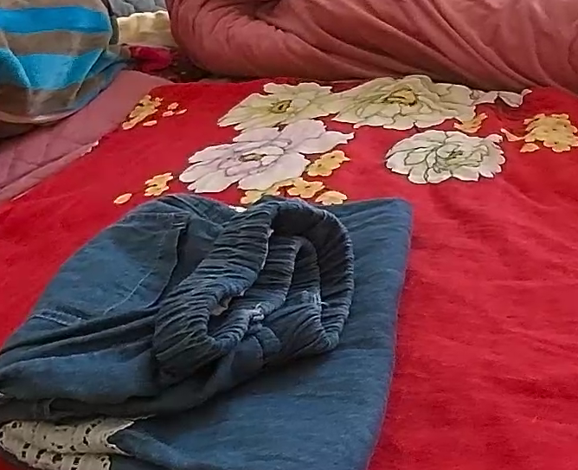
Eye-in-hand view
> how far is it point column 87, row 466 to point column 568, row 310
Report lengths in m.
0.251 m
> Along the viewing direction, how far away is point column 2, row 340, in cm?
32.6 cm
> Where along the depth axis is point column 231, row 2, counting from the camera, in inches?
33.5 in
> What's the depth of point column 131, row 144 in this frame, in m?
0.648 m
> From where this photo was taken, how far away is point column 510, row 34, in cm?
56.1 cm
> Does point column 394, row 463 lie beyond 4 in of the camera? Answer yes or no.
yes
